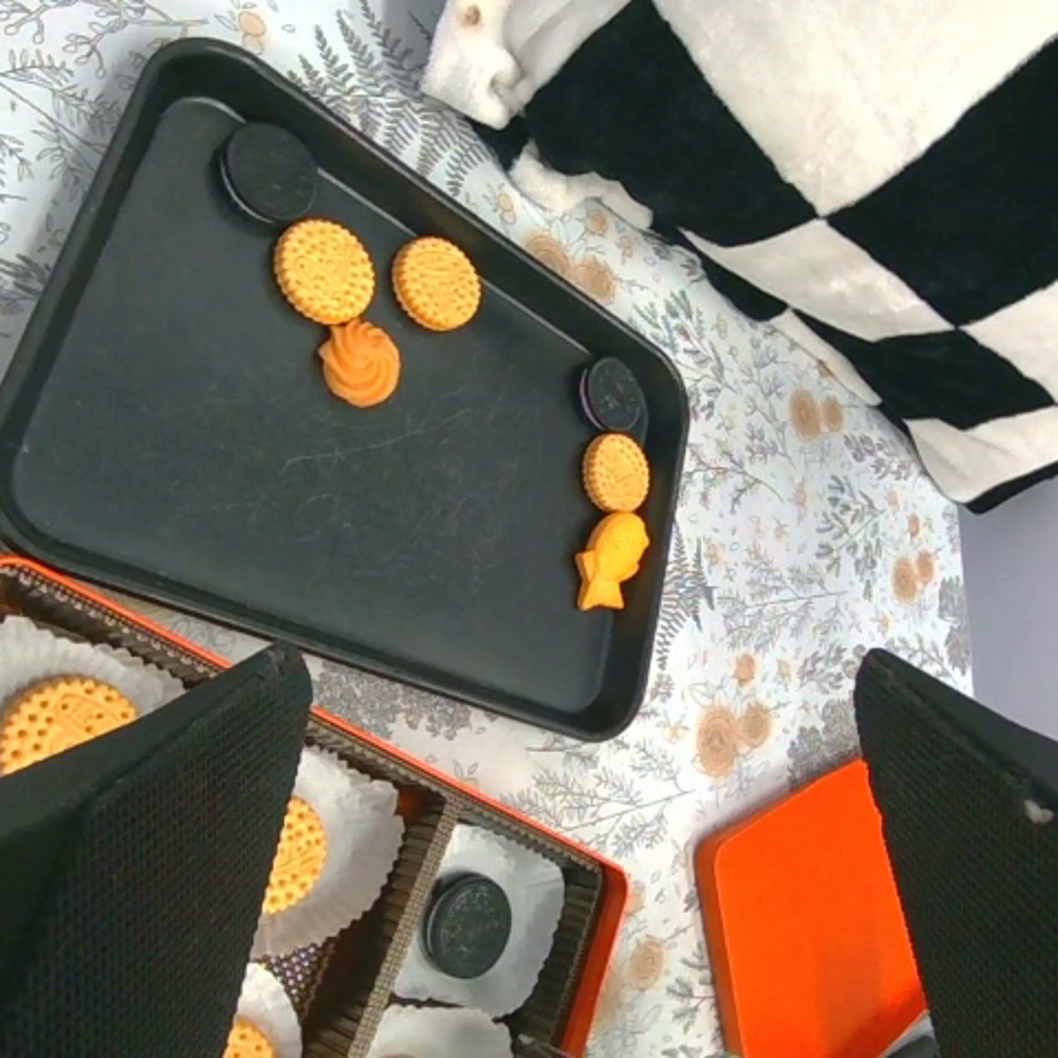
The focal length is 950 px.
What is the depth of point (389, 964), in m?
0.385
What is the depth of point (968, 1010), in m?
0.105
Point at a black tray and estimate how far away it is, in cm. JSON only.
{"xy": [369, 534], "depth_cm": 45.3}
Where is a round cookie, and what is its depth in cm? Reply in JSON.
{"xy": [65, 710], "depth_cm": 33.9}
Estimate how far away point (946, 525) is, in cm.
87.1
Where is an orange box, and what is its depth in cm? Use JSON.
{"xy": [5, 585], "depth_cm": 31.7}
